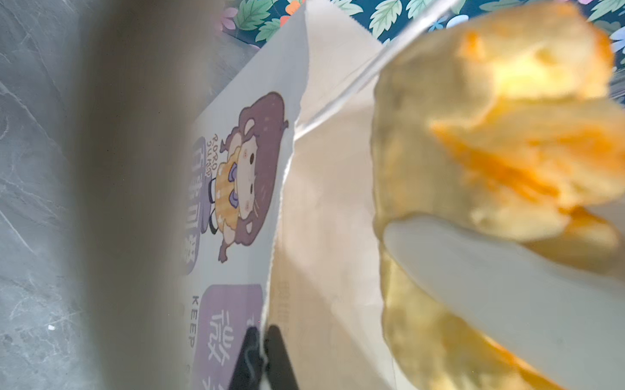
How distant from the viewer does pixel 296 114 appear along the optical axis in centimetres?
10.3

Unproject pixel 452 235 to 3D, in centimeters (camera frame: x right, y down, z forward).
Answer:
(3.5, 1.0, 8.1)

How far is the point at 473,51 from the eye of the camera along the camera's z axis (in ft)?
0.22

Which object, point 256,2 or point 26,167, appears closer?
point 26,167

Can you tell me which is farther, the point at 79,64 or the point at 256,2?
the point at 256,2

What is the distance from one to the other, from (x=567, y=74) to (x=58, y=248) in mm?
361

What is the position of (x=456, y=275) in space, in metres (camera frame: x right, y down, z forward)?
(0.036, 0.019, 0.083)

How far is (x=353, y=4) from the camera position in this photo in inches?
17.45

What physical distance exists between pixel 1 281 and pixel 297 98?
1.028 feet

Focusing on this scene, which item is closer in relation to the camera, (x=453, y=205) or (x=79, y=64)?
(x=453, y=205)

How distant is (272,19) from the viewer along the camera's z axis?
0.45 metres

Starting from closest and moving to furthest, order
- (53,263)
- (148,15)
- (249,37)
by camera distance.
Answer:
(53,263)
(148,15)
(249,37)

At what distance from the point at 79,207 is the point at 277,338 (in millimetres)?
297

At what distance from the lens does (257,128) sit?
121 mm

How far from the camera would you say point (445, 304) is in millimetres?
90

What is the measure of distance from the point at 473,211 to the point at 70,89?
39.6 centimetres

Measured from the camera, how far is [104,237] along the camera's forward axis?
27.7cm

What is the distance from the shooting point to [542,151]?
0.07 metres

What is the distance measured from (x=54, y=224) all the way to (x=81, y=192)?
0.04 m

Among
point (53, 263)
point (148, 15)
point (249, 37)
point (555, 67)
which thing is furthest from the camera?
point (249, 37)

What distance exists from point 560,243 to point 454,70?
4.3 cm

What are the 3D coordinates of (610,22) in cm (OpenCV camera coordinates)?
(46.2, -25.9, 51.9)

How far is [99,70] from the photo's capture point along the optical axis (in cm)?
31.0
